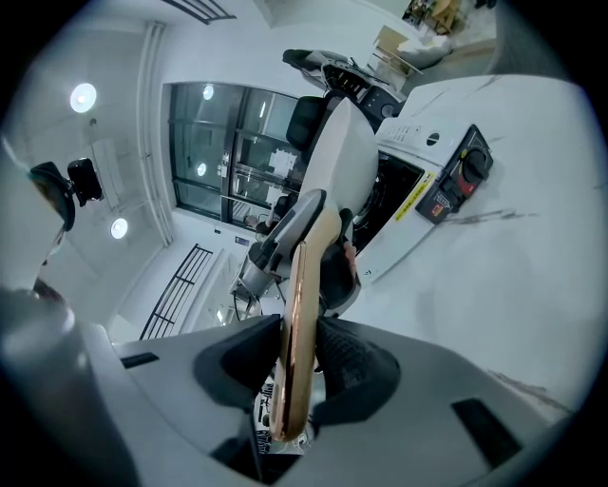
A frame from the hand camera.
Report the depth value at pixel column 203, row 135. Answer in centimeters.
238.9 centimeters
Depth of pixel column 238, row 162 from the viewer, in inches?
110.6 inches
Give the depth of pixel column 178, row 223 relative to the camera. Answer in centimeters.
377.9 centimeters
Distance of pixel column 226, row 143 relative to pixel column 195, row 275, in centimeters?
371.5 centimeters
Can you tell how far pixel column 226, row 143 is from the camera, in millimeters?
2457 millimeters
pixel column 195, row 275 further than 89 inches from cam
Yes
